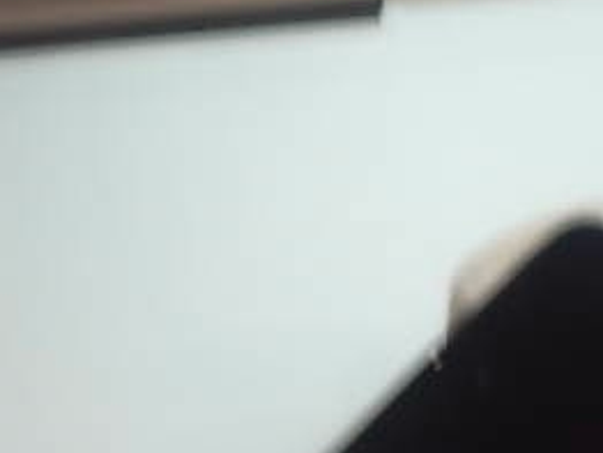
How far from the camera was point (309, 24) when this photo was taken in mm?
703

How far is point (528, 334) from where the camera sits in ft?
0.952

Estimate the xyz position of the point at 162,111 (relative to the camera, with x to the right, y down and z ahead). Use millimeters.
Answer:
(-80, -67, 625)

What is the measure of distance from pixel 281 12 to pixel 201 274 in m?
0.309

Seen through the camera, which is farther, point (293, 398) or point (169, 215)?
point (169, 215)

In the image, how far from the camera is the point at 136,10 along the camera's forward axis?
2.596ft

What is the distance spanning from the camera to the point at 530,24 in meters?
0.635

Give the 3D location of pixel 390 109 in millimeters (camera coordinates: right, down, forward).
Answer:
(48, -64, 572)

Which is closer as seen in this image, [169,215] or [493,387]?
[493,387]

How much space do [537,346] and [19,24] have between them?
24.33 inches

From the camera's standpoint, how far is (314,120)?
1.888 ft

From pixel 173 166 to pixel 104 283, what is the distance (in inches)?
3.95

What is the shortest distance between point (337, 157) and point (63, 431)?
0.648 feet

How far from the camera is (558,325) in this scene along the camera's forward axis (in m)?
0.287

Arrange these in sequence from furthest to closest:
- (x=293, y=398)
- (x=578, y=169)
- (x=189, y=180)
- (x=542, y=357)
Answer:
(x=189, y=180) > (x=578, y=169) > (x=293, y=398) > (x=542, y=357)

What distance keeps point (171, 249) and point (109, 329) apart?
5.6 cm

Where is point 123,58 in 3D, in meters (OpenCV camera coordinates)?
(-0.116, -0.111, 0.710)

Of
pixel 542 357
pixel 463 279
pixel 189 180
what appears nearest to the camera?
pixel 542 357

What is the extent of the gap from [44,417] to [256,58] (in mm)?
314

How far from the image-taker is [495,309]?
0.984 ft

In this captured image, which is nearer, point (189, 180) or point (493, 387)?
point (493, 387)

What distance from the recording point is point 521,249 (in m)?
0.347

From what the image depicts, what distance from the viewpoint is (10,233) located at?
0.536m
